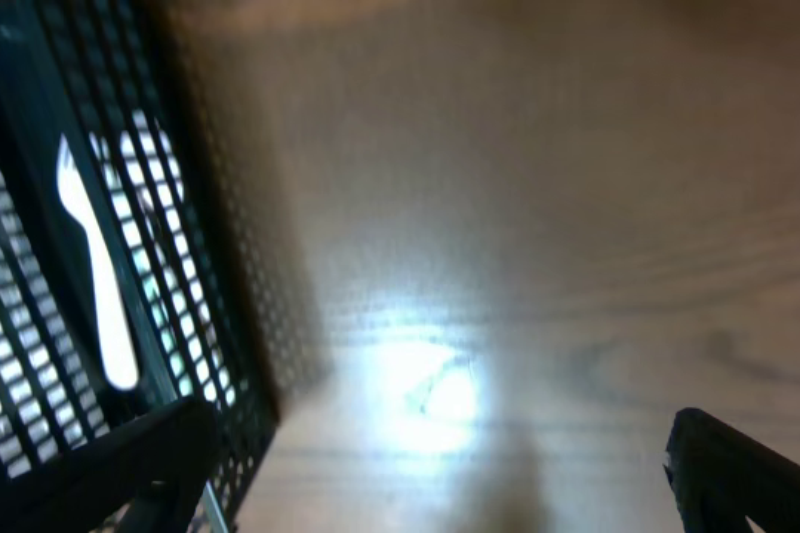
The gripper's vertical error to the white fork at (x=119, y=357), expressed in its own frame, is 103 millimetres down.
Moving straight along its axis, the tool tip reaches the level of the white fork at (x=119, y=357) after 170 millimetres.
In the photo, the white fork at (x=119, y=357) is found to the left of the gripper.
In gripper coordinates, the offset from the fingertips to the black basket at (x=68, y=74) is 139 millimetres to the left, 62 millimetres up and 119 millimetres forward.
